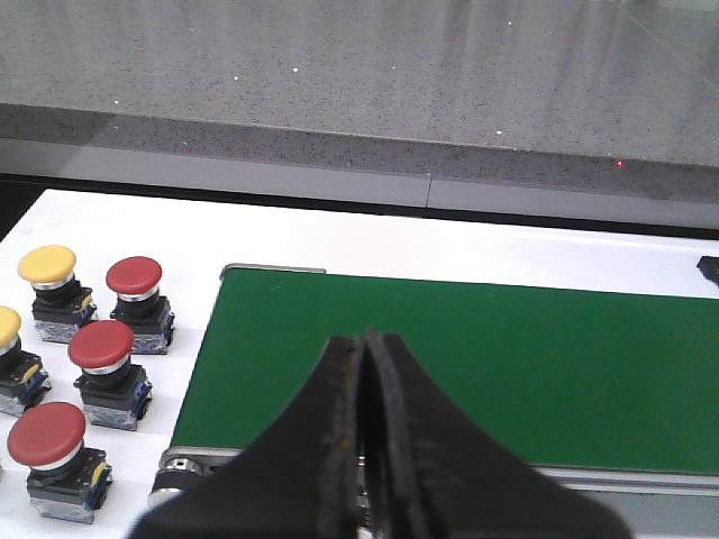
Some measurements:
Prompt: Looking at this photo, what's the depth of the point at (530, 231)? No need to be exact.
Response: 60cm

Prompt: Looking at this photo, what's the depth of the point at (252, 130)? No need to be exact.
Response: 55cm

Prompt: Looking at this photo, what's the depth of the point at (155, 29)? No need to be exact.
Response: 74cm

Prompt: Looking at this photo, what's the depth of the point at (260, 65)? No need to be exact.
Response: 67cm

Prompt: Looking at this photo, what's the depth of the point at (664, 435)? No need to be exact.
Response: 33cm

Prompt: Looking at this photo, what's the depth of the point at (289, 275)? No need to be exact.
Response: 42cm

